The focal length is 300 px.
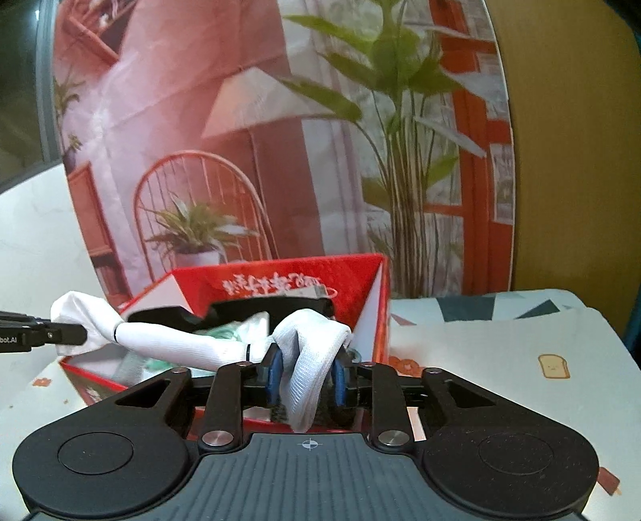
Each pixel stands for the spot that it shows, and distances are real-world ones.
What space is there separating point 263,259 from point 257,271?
12.36 inches

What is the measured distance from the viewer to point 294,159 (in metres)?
0.549

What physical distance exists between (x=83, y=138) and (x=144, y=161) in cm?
31.2

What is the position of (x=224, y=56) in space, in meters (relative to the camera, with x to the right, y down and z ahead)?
(-0.172, -0.461, 0.473)

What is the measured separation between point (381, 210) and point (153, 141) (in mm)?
560

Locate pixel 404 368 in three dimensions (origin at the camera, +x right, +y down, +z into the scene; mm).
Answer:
(115, 105, 335)

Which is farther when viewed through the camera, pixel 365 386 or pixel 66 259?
pixel 66 259

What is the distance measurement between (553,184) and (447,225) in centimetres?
22.8

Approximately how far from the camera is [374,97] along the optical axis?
1.479 feet

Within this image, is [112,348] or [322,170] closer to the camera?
[112,348]

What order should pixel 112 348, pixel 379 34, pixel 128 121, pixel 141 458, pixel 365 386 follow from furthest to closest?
pixel 128 121
pixel 379 34
pixel 112 348
pixel 365 386
pixel 141 458

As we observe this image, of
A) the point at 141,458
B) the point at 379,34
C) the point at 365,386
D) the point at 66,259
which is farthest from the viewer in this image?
the point at 66,259

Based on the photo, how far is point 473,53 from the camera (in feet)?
1.147

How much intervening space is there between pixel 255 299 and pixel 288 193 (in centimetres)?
38.7

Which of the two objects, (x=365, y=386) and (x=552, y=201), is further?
(x=552, y=201)

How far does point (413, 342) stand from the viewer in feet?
1.227

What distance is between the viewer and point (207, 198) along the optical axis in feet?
2.104

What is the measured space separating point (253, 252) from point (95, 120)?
2.100ft

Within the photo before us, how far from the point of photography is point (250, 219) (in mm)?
635

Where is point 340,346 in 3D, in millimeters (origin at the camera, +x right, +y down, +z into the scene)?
(13, 27, 121)

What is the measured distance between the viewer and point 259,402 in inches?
3.57

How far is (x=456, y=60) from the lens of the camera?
0.367 meters

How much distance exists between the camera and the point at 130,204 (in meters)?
0.713
